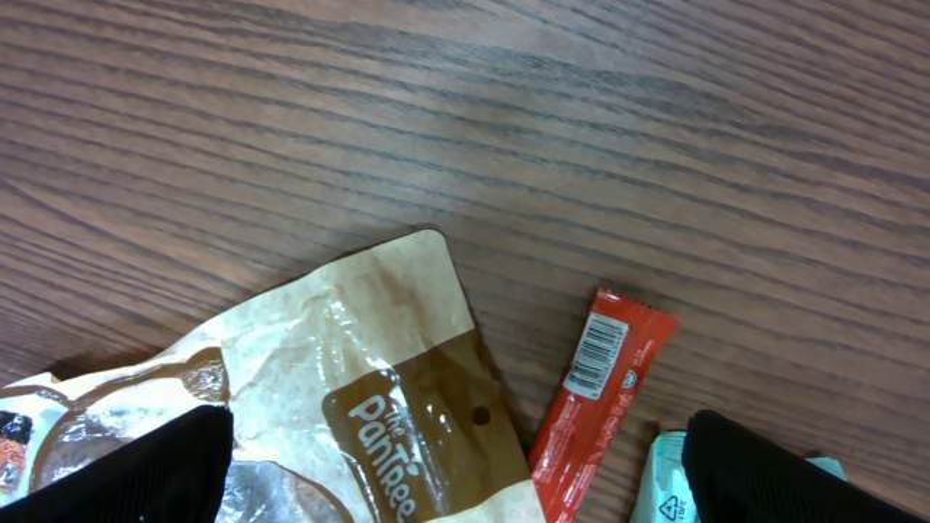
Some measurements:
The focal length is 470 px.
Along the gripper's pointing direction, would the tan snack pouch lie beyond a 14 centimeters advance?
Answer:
no
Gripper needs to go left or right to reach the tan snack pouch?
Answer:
left
